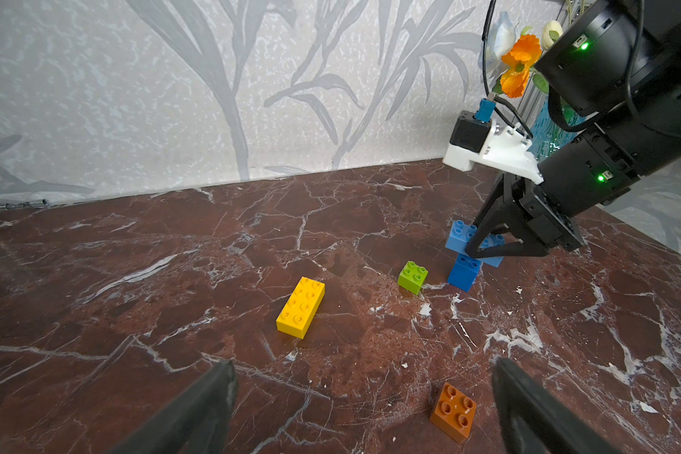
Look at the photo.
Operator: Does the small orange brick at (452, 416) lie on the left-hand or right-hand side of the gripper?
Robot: Right
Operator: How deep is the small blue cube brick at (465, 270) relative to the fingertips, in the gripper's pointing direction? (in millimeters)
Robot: 227 millimeters
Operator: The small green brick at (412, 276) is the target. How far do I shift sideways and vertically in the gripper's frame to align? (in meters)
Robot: Right by 0.066 meters / down by 0.130 meters
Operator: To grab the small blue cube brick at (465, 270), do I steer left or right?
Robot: Right
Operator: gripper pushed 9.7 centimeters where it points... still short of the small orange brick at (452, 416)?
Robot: No
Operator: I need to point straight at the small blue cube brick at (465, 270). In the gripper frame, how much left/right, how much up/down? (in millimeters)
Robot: Right by 140 millimeters / down by 122 millimeters
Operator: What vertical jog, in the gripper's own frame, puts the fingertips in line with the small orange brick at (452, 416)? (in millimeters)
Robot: Down by 163 millimeters
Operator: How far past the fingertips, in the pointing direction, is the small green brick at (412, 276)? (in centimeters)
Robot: 22.4 centimeters
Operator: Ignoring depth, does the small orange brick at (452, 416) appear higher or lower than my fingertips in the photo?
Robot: Lower
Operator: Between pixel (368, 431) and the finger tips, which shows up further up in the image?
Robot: The finger tips
